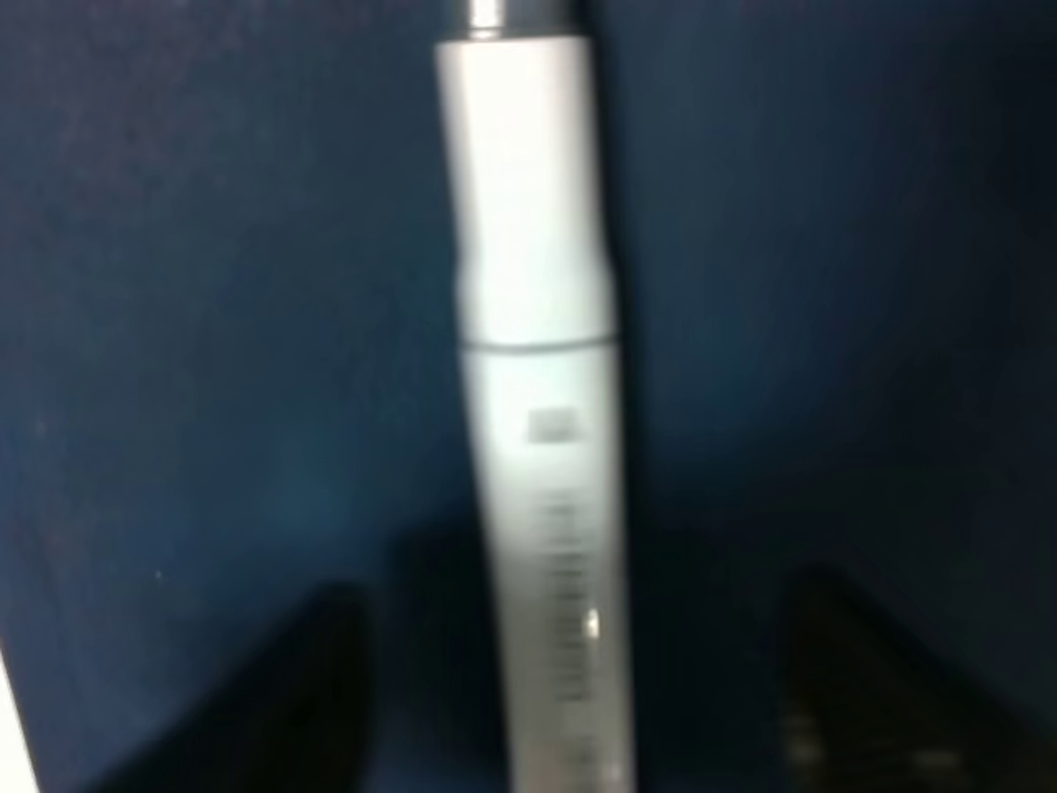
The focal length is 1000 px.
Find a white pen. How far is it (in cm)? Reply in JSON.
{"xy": [537, 309], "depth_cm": 11.2}
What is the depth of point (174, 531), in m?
0.136
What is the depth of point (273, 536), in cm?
13.6
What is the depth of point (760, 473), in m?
0.134
